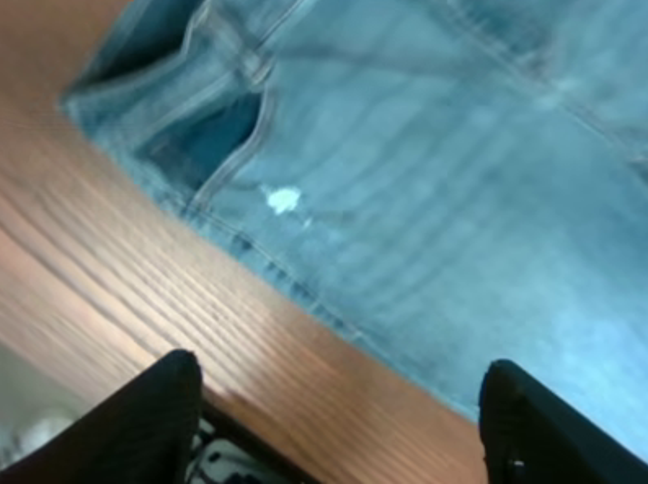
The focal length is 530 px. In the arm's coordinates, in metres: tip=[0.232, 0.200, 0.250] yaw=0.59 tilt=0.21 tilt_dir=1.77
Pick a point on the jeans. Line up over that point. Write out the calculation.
Jeans: at (475, 101)
Where the gripper would land: (311, 140)
Gap right in the picture ≈ 0.105 m
Gap up in the picture ≈ 0.025 m
Picture right, in the arm's axes = (cos(yaw), sin(yaw)) = (cos(0.59), sin(0.59)) = (0.831, 0.556)
Picture up, in the arm's axes = (-sin(yaw), cos(yaw)) = (-0.556, 0.831)
Move = gap right × picture right + gap up × picture up = 0.105 × (0.831, 0.556) + 0.025 × (-0.556, 0.831) = (0.073, 0.079) m
Goal = tip + move = (0.232, 0.200) + (0.073, 0.079) = (0.305, 0.279) m
Length of the move = √(0.073² + 0.079²) = 0.108 m
Lined up before moving (within 0.02 m)? 0.108 ≥ 0.02, so no
